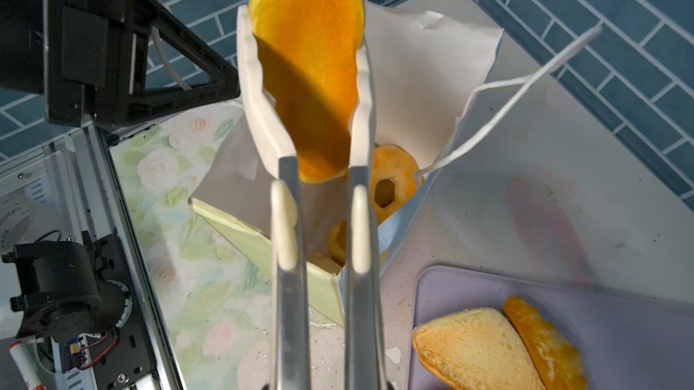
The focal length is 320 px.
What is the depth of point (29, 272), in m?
0.31
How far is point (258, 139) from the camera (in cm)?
11.5
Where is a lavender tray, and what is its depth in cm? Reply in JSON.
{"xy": [675, 386], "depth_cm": 37.4}
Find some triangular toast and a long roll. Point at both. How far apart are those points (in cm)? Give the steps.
Triangular toast: at (481, 357), depth ≈ 35.7 cm
Long roll: at (550, 362), depth ≈ 33.4 cm
Gap in the image plane ≈ 6.0 cm
Depth gap = 35.7 − 33.4 = 2.3 cm
Distance = √(gap in the image plane² + depth gap²) = √(6.0² + 2.3²) = 6.4 cm
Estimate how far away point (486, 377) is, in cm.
34.9
